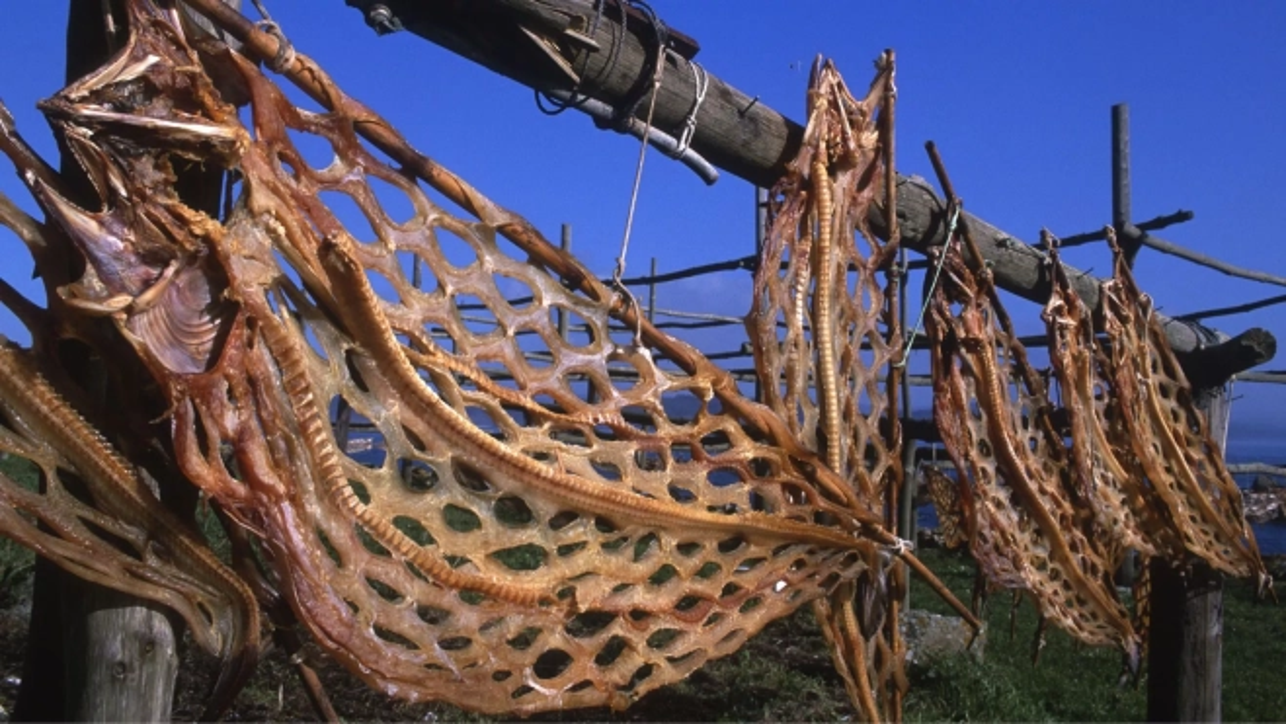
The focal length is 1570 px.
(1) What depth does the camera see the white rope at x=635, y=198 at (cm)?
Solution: approx. 328.0 centimeters
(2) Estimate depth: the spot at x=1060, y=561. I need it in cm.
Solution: approx. 384.3 centimeters
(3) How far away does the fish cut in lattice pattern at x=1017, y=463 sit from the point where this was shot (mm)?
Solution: approx. 3801 millimeters
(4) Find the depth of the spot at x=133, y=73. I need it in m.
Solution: approx. 2.698 meters
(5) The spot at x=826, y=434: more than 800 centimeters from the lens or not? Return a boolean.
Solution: false
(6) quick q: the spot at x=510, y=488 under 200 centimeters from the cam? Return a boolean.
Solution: false
